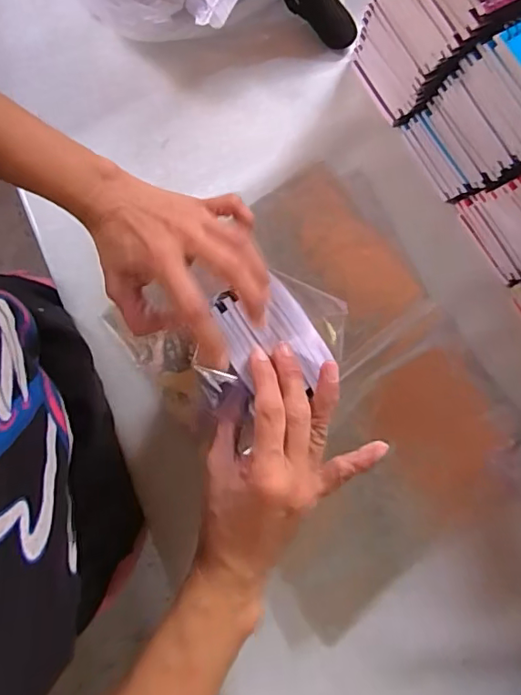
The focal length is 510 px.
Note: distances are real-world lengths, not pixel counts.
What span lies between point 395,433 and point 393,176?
241 mm

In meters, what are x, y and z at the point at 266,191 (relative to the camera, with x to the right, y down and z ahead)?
(0.004, -0.163, 0.487)

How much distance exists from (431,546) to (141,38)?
0.53 meters

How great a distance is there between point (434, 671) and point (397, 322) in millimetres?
272

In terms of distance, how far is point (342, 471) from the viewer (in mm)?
379

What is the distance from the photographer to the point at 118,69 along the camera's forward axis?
452 millimetres

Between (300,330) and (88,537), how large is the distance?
14.66 inches

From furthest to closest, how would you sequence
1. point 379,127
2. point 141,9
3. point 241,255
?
point 379,127 > point 141,9 > point 241,255

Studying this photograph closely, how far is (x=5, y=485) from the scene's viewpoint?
0.26 meters

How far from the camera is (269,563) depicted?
0.37 meters

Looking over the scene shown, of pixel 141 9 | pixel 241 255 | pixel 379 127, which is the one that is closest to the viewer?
pixel 241 255

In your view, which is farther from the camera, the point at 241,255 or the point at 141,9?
the point at 141,9

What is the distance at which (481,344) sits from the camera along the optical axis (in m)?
0.52

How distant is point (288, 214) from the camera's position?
1.612ft

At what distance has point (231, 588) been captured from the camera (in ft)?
1.20

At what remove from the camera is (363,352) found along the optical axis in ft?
1.67

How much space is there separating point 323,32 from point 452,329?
324 mm

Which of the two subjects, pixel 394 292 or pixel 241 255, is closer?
pixel 241 255

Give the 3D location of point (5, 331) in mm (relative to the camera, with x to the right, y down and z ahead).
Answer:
(-136, -15, 275)

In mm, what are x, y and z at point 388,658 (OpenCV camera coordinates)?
(99, 224, 522)

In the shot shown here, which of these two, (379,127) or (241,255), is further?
(379,127)

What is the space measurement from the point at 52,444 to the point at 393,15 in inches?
15.74

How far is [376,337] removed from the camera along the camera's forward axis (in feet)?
1.66
